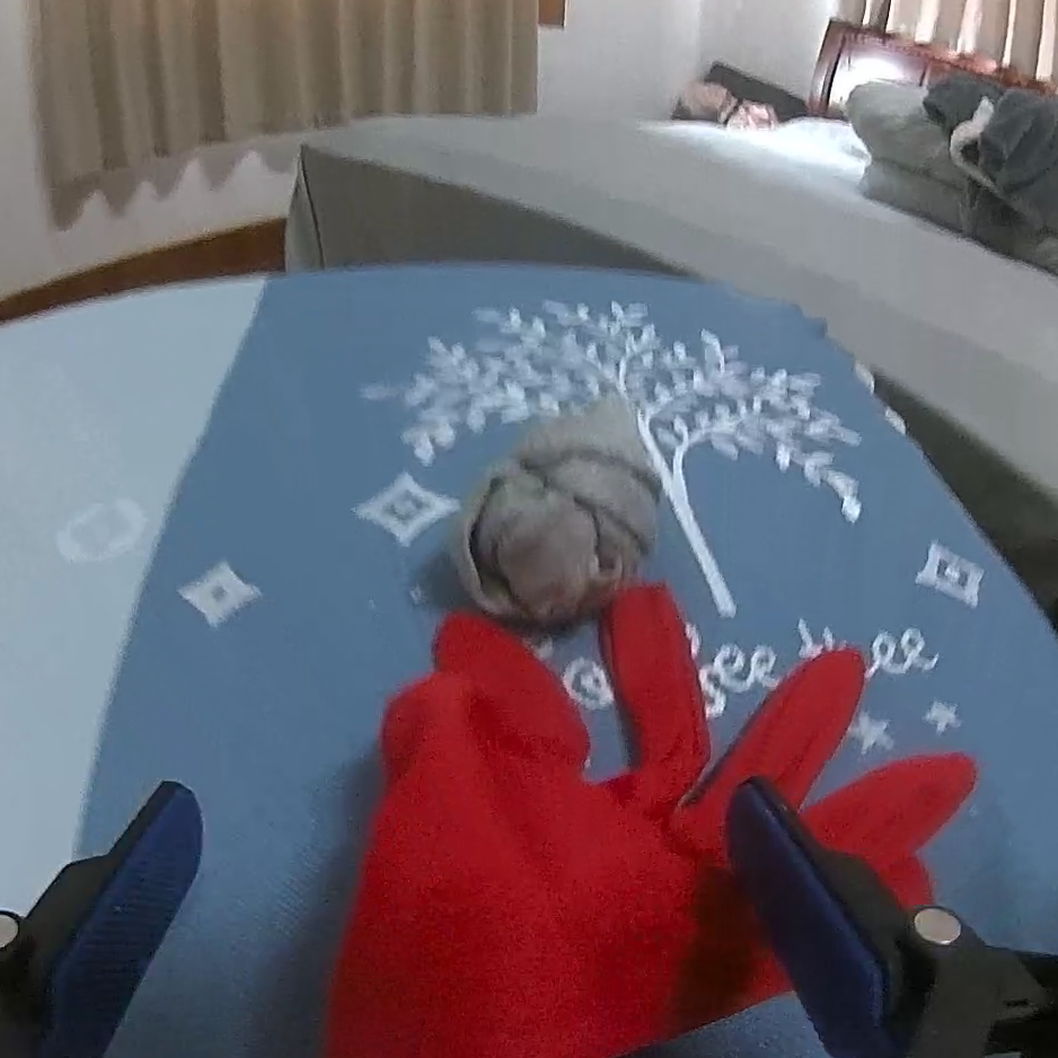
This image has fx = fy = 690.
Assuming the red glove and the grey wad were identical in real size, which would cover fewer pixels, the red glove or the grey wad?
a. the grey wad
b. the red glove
a. the grey wad
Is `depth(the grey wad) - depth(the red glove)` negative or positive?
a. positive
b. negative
a. positive
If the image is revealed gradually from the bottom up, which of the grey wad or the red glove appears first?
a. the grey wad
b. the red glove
b. the red glove
